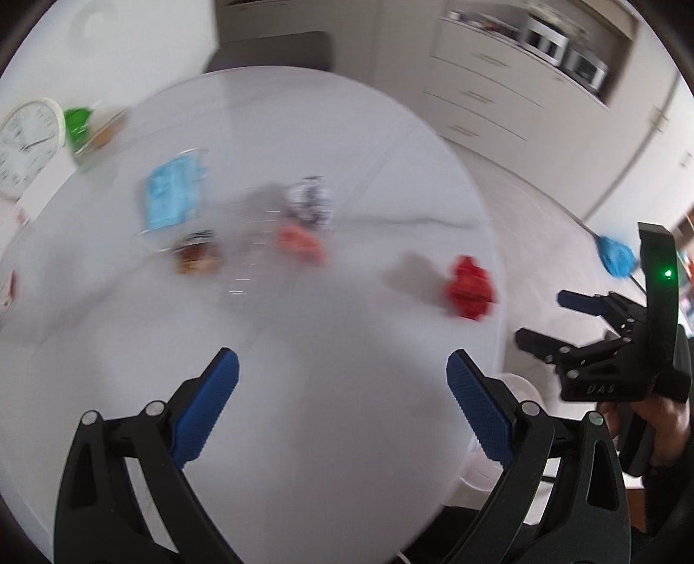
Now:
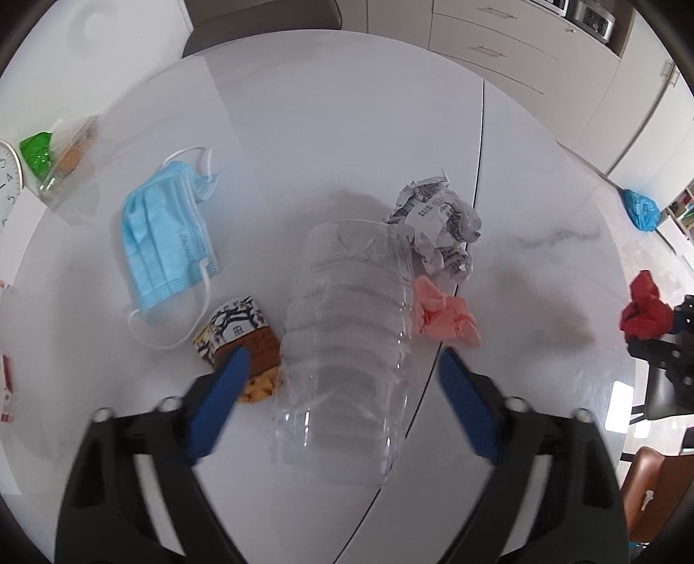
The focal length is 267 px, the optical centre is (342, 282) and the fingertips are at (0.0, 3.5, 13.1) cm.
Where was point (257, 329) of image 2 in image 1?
[209, 242]
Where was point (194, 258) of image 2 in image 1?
[186, 208]
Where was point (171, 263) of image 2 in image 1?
[171, 209]
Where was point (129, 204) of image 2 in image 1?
[154, 173]
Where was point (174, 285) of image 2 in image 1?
[169, 221]
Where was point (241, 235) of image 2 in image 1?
[217, 200]
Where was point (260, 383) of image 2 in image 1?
[198, 265]
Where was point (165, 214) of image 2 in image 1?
[174, 183]
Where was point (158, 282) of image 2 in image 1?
[162, 217]
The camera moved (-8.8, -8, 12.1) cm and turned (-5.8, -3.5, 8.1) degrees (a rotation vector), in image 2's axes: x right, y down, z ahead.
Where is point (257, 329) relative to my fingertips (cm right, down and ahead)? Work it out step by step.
Same point in image 1: (209, 242)
Lens distortion: large, but it mostly cancels out here
Without the rotation = (209, 242) rotated by (5.8, 3.5, -8.1) degrees = (221, 233)
Disparity in y = 233 - 329 = -96 px
Pixels from centre = 233 - 282 = -49 px
Depth = (focal length · move down - pixels from centre · move ahead) / disparity = (267 · (-8) - (-49) · 12.1) / (-96) = (-2136 - (-592.9)) / (-96) = -1543.1 / (-96) = 16.1 cm
Right of the camera ≈ -5.4 cm
Down from the camera ≈ 3.0 cm
Offset = (right, down, depth) - fingertips = (-5.4, 3.0, 16.1) - (0.0, 3.5, 13.1) = (-5.4, -0.5, 3.0) cm
Between the fingers? no
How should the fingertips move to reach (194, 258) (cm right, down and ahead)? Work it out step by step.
Same point in image 1: (186, 208)
Lens distortion: too large to triangulate
Depth ≈ 17.1 cm
Right of the camera ≈ -10.6 cm
Down from the camera ≈ -1.7 cm
Offset = (right, down, depth) - fingertips = (-10.6, -1.7, 17.1) - (0.0, 3.5, 13.1) = (-10.6, -5.2, 4.0) cm
Between the fingers? no
